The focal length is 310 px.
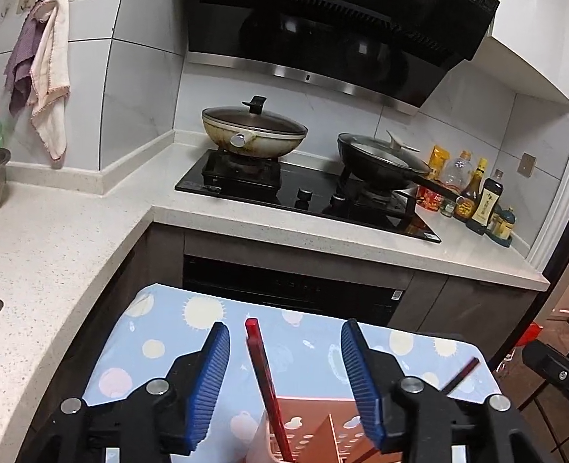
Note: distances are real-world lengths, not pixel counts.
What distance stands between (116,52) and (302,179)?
26.92 inches

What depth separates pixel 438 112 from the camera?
1.107 meters

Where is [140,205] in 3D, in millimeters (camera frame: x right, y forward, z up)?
(-312, 612, 59)

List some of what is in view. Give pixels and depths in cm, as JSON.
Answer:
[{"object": "red chopstick", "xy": [266, 385], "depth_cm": 19.6}, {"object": "black pan", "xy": [383, 164], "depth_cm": 82.7}, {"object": "lidded cream wok", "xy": [253, 131], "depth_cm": 75.7}, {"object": "hob", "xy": [308, 193], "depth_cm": 79.7}]

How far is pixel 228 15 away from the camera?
79.5 cm

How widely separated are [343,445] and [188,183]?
0.676 m

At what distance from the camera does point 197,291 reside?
29.97 inches

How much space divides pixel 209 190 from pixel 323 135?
596 millimetres

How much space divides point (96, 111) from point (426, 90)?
41.14 inches

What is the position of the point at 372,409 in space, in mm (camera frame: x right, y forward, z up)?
(24, 69, -47)

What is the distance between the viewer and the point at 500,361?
103.2 centimetres

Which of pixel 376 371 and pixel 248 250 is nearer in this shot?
pixel 376 371

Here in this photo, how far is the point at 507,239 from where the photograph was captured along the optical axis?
1005 mm

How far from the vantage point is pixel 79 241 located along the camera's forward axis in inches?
17.57

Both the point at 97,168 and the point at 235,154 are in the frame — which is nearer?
the point at 97,168

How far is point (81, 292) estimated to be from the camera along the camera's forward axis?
0.351 meters

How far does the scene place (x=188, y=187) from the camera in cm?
73.4

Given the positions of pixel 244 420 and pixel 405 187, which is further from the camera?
pixel 405 187
